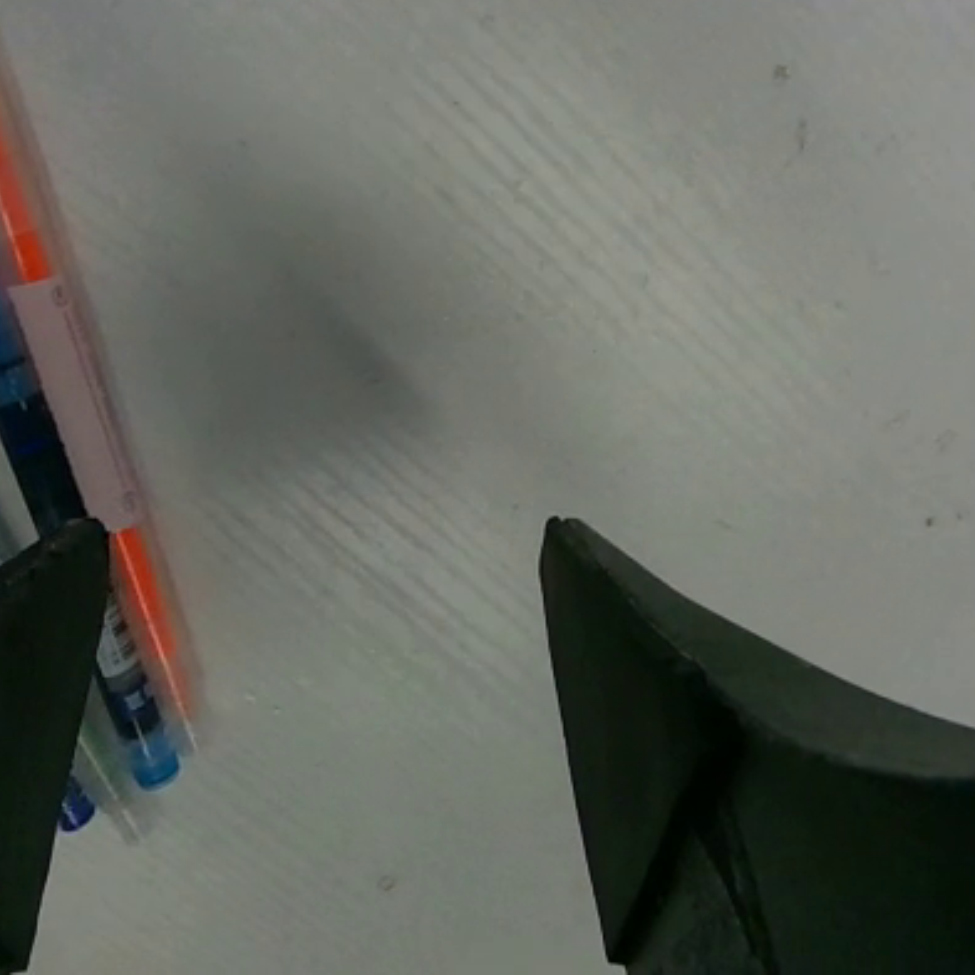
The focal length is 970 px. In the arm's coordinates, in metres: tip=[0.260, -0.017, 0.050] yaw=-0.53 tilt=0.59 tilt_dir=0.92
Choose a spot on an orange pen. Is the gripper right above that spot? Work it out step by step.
Orange pen: pixel (8, 179)
Going straight down, the gripper lands at: (328, 458)
Error right in the picture ≈ -0.054 m
Error up in the picture ≈ 0.053 m
Picture right, in the arm's axes = (cos(yaw), sin(yaw)) = (cos(-0.53), sin(-0.53)) = (0.863, -0.506)
Picture up, in the arm's axes = (-sin(yaw), cos(yaw)) = (0.506, 0.863)
Move = error right · picture right + error up · picture up = -0.054 · (0.863, -0.506) + 0.053 · (0.506, 0.863) = (-0.020, 0.073) m
New position = tip + move = (0.260, -0.017) + (-0.020, 0.073) = (0.240, 0.056) m
Length of the move = √((-0.020)² + 0.073²) = 0.076 m
Lined up (within 0.02 m)? 0.076 ≥ 0.02, so no
